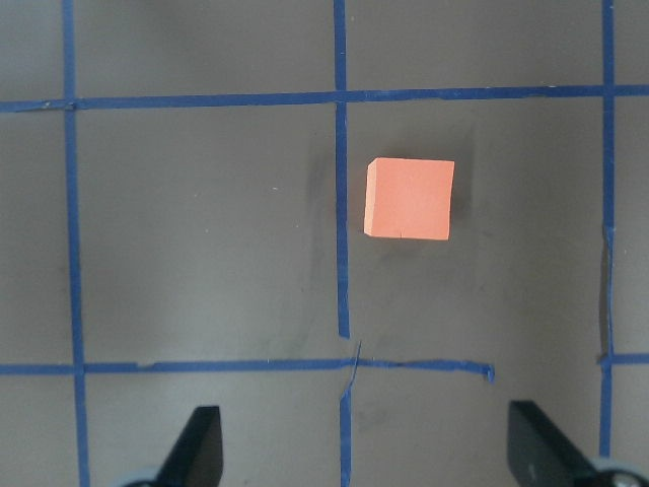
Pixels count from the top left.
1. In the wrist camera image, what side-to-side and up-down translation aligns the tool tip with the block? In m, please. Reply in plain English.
Translate 0.049 m to the right and 0.079 m up.
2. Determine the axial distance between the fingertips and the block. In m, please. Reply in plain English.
It's 0.209 m.
